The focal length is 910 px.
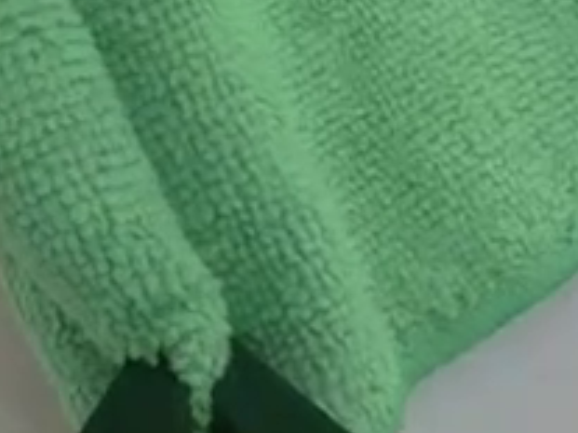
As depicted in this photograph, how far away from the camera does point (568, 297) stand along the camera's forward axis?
0.146 m

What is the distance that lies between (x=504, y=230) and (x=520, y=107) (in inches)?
0.75

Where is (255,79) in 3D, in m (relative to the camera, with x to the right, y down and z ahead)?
(-0.005, -0.019, 0.126)

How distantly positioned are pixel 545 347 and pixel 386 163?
3.6 centimetres

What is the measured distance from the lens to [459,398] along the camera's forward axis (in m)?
0.140

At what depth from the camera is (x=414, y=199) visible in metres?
0.138

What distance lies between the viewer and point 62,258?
0.103 m

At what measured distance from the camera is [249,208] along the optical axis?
12.1 centimetres

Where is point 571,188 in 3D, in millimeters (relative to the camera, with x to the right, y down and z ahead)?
(40, -4, 144)

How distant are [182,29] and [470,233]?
51 millimetres

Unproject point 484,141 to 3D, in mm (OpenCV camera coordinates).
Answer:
(27, -11, 142)

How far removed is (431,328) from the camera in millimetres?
136

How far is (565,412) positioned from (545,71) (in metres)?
0.050

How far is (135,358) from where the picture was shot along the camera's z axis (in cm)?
9.8

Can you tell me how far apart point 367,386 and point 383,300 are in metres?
0.015

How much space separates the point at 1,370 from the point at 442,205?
2.70 inches

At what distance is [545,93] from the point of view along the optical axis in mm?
146

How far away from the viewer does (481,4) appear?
0.146 metres
